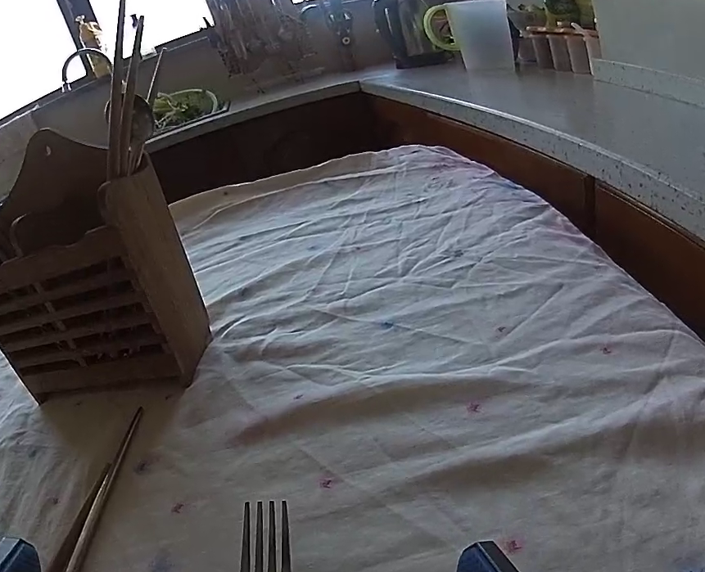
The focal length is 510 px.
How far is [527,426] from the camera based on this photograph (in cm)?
22.5

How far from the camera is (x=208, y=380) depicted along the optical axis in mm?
304

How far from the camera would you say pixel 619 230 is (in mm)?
424

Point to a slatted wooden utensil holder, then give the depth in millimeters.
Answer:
(93, 319), 292 millimeters

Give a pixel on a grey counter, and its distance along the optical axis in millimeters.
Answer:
(605, 106), 584 millimeters

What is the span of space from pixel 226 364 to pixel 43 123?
1.767 m

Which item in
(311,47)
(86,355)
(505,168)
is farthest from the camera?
(311,47)

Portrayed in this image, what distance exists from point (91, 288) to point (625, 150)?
444mm

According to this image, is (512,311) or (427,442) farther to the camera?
(512,311)

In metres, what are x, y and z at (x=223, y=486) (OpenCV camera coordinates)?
(-0.062, 0.098, 0.227)

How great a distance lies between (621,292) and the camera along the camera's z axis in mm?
301

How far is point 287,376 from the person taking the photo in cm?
29.6

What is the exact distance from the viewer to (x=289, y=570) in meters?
0.178

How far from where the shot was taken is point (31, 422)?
0.306m

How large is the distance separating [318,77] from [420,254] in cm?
131.9

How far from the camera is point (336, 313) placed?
1.134 feet

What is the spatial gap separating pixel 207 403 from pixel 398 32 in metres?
1.274

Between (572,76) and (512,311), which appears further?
(572,76)

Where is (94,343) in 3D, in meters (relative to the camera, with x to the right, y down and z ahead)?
(-0.168, 0.033, 0.299)
